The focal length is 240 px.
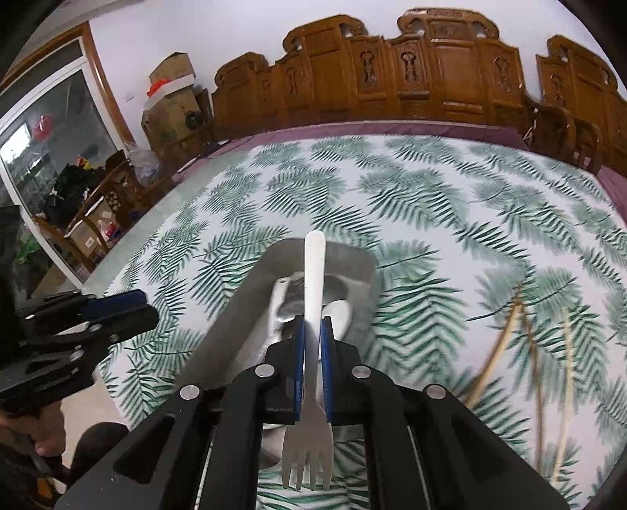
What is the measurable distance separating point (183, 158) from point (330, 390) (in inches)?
76.27

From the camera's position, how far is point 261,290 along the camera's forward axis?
0.849ft

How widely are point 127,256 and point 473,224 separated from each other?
76.9 cm

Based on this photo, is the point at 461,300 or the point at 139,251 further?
the point at 139,251

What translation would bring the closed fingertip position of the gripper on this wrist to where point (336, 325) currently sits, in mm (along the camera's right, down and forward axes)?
(21, 19, 86)

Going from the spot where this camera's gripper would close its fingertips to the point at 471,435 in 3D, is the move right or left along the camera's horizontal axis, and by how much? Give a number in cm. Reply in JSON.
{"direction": "right", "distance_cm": 4.4}

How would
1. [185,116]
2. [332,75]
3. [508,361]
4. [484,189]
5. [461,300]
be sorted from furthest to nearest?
1. [185,116]
2. [332,75]
3. [484,189]
4. [461,300]
5. [508,361]

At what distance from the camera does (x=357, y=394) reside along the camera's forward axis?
7.3 cm

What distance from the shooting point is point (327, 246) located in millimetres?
243

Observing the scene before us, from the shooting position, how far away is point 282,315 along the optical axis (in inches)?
8.98

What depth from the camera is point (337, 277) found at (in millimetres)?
268

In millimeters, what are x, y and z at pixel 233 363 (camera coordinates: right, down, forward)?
(-82, 104, 228)

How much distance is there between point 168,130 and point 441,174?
1.937m

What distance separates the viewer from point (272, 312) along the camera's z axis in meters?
0.231

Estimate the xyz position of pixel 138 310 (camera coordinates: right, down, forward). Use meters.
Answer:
(-0.116, 0.030, 0.129)

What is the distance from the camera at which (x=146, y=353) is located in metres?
0.268

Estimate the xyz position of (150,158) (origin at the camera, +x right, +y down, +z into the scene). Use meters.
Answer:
(-1.271, -0.832, 1.452)

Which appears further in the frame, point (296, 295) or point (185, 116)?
point (185, 116)

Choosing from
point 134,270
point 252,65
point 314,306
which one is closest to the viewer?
point 314,306

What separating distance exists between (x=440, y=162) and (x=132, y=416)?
666 mm

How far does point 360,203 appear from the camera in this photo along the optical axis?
36.7 cm

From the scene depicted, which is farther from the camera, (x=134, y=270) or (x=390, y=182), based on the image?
(x=134, y=270)

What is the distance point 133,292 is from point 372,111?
130.2 cm

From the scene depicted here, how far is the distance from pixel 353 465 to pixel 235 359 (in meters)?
0.157

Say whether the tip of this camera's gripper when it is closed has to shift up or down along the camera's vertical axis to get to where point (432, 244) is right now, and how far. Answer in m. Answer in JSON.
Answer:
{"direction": "up", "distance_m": 0.061}

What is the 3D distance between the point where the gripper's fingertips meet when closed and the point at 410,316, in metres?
0.131

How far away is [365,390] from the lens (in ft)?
0.235
